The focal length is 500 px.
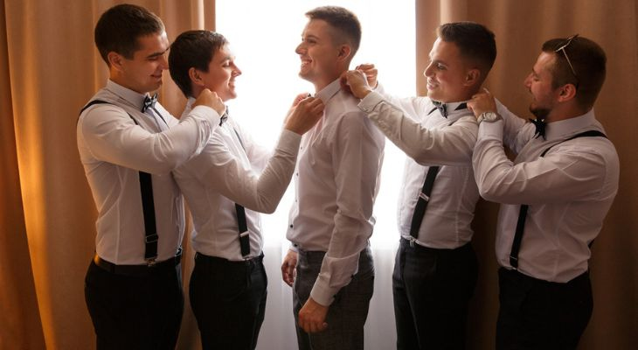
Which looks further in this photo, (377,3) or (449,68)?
(377,3)

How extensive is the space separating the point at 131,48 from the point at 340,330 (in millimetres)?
1318

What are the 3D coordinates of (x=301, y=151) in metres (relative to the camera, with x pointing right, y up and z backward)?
(-0.07, 0.09, -1.98)

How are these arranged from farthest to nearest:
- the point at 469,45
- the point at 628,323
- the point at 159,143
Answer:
the point at 628,323 → the point at 469,45 → the point at 159,143

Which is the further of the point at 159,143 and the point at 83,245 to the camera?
the point at 83,245

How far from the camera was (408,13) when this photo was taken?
2.62 meters

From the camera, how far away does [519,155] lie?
2.05m

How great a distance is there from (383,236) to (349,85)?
3.42ft

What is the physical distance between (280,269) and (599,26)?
79.0 inches

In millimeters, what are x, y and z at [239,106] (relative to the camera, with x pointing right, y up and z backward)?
(-420, 364, -2674)

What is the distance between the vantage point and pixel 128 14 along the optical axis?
193 cm

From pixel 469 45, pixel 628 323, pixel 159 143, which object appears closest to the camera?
pixel 159 143

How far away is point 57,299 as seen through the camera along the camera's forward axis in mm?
2730

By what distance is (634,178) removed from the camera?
2.44 meters

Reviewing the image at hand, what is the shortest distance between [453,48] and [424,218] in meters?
0.72

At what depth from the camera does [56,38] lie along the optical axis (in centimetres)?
265

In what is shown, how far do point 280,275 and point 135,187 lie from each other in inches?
41.2

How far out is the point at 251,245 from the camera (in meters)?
2.02

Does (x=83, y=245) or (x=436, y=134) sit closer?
(x=436, y=134)

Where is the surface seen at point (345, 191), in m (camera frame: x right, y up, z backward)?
(0.09, -0.06, -1.75)

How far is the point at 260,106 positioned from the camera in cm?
266

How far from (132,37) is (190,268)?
1243 millimetres

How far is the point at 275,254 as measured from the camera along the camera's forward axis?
8.86 feet
